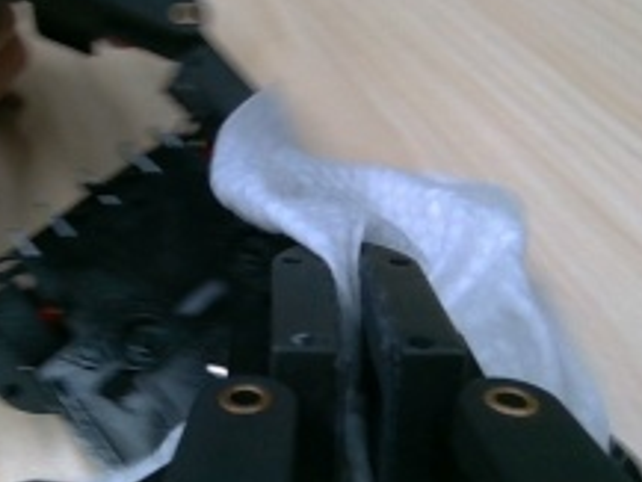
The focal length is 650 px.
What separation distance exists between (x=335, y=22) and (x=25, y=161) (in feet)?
0.380

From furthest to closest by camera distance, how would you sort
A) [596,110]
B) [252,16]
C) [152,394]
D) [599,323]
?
[252,16] → [596,110] → [599,323] → [152,394]

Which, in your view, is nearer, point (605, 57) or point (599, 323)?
point (599, 323)

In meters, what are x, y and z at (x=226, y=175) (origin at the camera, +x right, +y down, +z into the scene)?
(-0.017, -0.012, 0.116)

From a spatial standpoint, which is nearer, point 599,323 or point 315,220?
point 315,220

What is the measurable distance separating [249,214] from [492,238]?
46mm

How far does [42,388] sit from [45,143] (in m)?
0.122

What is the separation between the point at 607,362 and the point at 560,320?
13mm

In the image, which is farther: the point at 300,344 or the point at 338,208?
the point at 338,208

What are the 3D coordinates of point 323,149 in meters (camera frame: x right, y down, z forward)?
(0.000, -0.027, 0.191)

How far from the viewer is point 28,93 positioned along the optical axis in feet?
0.723

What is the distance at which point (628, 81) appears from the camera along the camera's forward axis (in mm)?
197

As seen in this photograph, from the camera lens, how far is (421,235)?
0.394ft

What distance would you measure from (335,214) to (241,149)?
2.7cm

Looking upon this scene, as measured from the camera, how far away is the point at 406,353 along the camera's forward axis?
7.2 centimetres

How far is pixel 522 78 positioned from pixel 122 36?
0.121m

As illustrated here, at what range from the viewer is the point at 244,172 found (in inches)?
4.62

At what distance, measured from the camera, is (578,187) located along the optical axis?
0.573 ft

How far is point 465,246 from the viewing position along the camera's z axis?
0.122 m

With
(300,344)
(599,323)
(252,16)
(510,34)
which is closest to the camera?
(300,344)

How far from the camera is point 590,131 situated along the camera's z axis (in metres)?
0.186

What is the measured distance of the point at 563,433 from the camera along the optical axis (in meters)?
0.064

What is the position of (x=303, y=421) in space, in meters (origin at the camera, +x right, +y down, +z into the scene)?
(-0.002, 0.021, 0.074)
